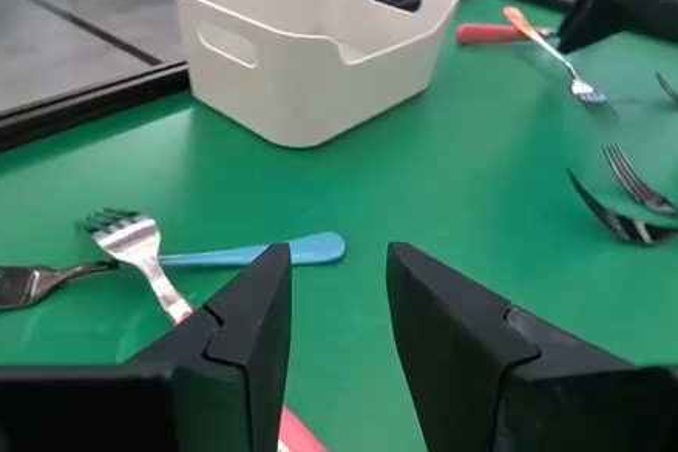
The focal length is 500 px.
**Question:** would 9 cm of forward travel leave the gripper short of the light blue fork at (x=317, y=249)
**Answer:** yep

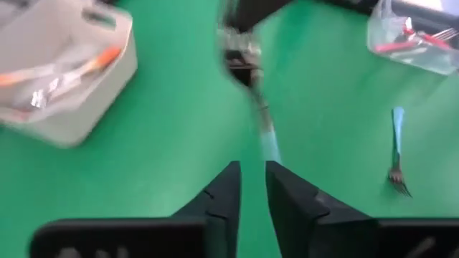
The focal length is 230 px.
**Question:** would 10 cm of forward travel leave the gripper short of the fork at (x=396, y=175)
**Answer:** yep

